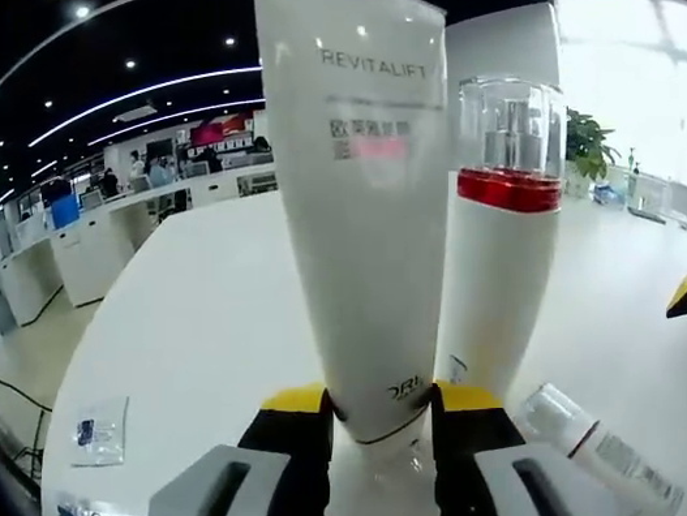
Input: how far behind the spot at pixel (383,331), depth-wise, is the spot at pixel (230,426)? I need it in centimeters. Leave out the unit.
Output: 6.0
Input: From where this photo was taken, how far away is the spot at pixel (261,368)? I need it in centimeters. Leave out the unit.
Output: 18.2
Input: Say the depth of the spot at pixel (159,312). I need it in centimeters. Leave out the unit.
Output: 25.4
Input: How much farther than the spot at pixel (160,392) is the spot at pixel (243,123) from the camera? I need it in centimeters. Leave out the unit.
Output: 500.3
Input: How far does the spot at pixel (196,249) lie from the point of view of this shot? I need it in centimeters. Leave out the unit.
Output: 43.3
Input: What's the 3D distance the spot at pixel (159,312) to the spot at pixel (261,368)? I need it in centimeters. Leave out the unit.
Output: 16.6
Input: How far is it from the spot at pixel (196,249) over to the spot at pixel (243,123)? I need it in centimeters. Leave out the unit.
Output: 586.7
